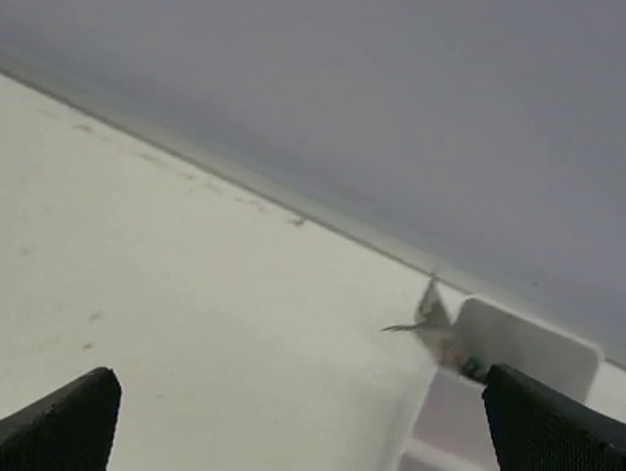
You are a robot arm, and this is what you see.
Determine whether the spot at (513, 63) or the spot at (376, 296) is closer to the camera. The nearer one is the spot at (513, 63).
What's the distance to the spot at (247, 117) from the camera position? 23.1 inches or so.
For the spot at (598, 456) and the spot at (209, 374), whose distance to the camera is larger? I'd go with the spot at (209, 374).
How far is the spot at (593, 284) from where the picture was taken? I'd say 21.3 inches.
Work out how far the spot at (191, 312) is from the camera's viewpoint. Its depth is about 20.1 inches.
